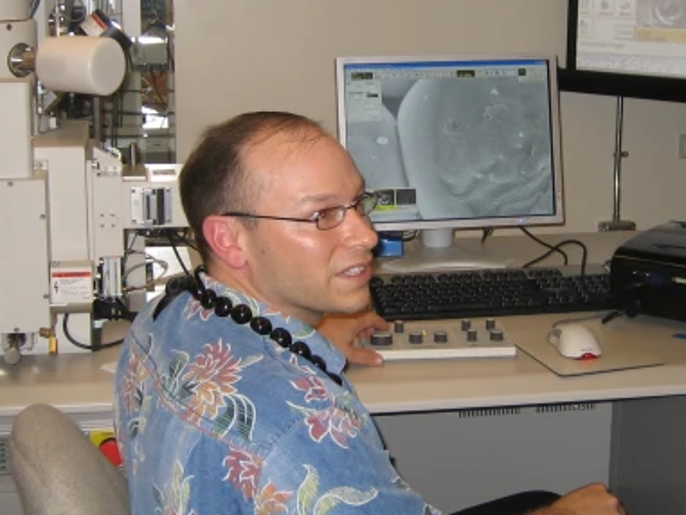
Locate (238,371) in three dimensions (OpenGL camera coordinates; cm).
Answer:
(-11, -12, -121)

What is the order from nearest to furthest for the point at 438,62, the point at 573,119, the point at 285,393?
the point at 285,393
the point at 438,62
the point at 573,119

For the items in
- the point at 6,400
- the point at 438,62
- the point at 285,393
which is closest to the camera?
the point at 285,393

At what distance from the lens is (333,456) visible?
116cm

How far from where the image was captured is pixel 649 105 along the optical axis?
9.00 ft

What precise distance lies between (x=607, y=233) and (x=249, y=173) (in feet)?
5.16

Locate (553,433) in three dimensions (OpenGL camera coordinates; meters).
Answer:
(0.49, -0.40, -2.48)

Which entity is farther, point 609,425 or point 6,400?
point 609,425

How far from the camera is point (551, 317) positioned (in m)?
2.10

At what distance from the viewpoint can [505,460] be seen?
2493 millimetres

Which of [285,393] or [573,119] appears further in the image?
[573,119]

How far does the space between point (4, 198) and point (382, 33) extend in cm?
118

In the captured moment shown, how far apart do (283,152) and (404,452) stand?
4.15 feet

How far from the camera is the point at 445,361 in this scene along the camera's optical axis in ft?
6.17

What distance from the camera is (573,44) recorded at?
266cm

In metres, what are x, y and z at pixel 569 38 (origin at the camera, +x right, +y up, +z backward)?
(0.58, 0.55, -2.67)

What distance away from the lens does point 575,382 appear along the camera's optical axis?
1776 mm

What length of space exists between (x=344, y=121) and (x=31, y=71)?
672 mm

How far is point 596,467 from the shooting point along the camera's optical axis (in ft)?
8.21

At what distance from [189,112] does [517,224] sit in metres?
0.85

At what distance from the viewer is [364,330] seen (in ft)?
6.35

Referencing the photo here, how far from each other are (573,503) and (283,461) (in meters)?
0.54

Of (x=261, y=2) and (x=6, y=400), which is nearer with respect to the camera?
(x=6, y=400)
